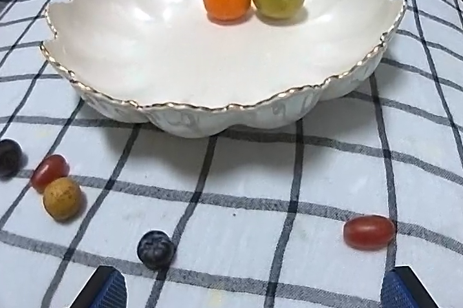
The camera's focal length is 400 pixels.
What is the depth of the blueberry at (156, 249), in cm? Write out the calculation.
True size: about 2.2 cm
Edge pixels: (145, 267), (167, 234)
Size in pixels = sqrt((167 - 145)^2 + (267 - 234)^2) = 40 px
Distance from the camera = focal length * true size / size in pixels = 400 * 2.2 / 40 = 22.0 cm
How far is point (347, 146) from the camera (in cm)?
26.4
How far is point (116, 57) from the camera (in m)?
0.316
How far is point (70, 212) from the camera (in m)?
0.229
